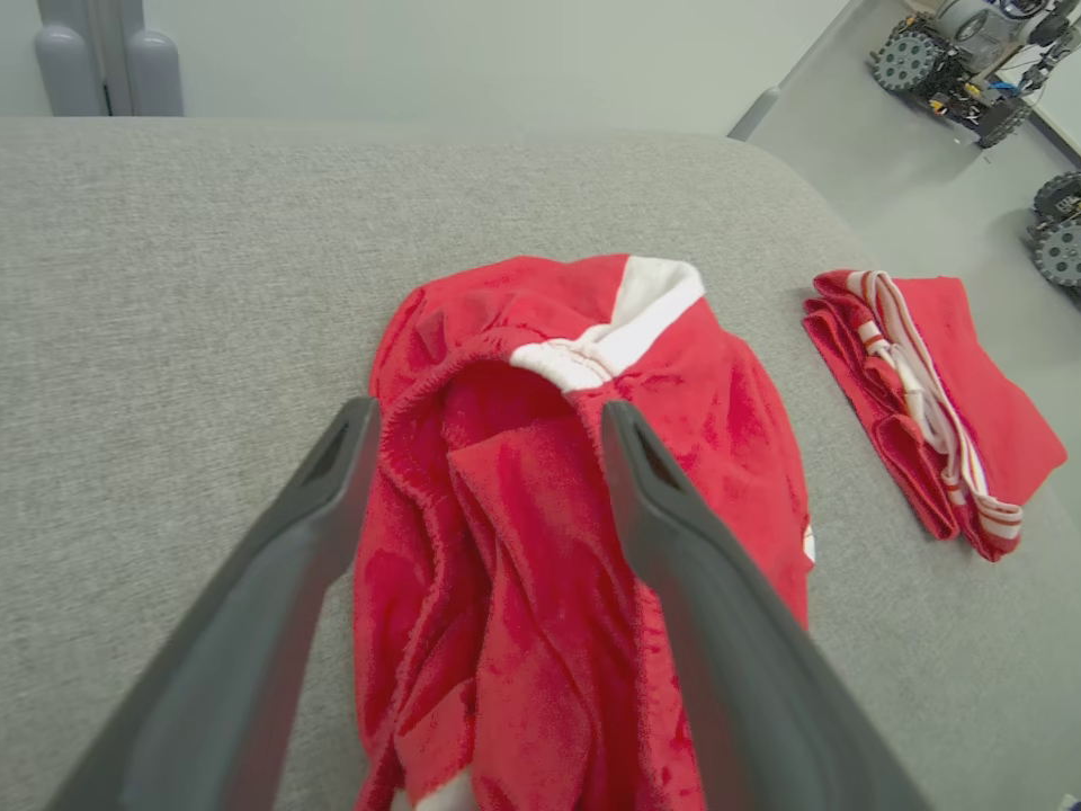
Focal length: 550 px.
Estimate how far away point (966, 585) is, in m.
0.287
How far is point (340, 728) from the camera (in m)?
0.153
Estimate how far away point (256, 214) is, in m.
0.239
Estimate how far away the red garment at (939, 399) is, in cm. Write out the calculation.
Actual size ≈ 15.9 cm
Endpoints: (860, 272), (1019, 528)
Apparent size = sqrt((1019 - 860)^2 + (528 - 272)^2) = 301 px
Distance from the camera = focal length * actual size / apparent size = 550 * 15.9 / 301 = 29.1 cm
